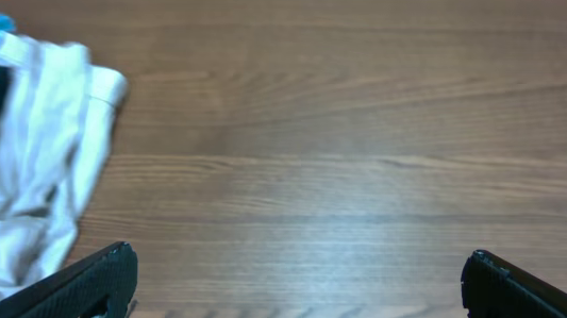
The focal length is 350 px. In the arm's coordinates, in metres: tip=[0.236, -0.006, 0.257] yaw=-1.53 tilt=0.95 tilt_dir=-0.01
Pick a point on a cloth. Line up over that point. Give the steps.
Cloth: pixel (65, 93)
Where the gripper would land: (278, 306)
Error right in the image ≈ -0.231 m
Error up in the image ≈ 0.195 m
Image right, in the arm's axes = (cos(yaw), sin(yaw)) = (cos(-1.53), sin(-1.53)) = (0.041, -0.999)
Image up, in the arm's axes = (-sin(yaw), cos(yaw)) = (0.999, 0.041)
Move = error right × image right + error up × image up = -0.231 × (0.041, -0.999) + 0.195 × (0.999, 0.041) = (0.185, 0.239) m
Target = tip + move = (0.236, -0.006) + (0.185, 0.239) = (0.421, 0.233) m
Distance to move = √(0.185² + 0.239²) = 0.302 m
Lined up already (within 0.02 m)? 0.302 ≥ 0.02, so no
